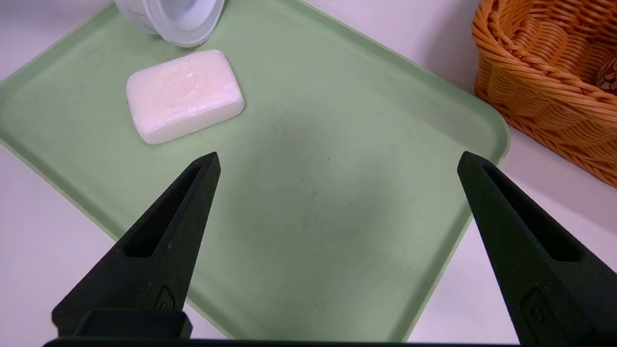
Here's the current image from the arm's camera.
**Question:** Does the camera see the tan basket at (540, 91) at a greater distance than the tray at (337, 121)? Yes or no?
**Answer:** No

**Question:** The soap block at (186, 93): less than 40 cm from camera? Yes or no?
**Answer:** Yes

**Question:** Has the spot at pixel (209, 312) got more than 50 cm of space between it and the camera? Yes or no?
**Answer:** No

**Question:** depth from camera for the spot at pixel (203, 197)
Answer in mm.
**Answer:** 102 mm

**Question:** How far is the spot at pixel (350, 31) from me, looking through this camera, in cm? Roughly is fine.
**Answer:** 30 cm

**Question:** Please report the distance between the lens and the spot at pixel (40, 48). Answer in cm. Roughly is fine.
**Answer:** 30 cm

